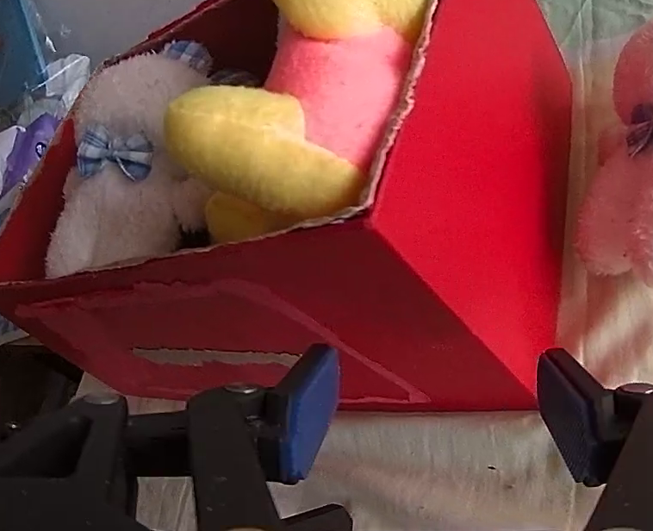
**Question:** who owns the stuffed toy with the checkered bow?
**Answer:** i can't tell who owns it from a photo.

**Question:** Camera distance of the point at (358, 334)?
**Answer:** 21.7 centimetres

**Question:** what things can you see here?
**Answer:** i can see a red box with a whitish plush toy and a yellow and pink one inside, a pink plush toy off to the right, some things at the left edge, and the gripper's dark jaws.

**Question:** The red box @ (303, 298) — depth?
**Answer:** 20.5 centimetres

**Question:** Say which is nearer to the lens: the point at (557, 284) or the point at (580, 514).
**Answer:** The point at (580, 514)

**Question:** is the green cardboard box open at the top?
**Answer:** the cardboard box is open, but it's red rather than green.

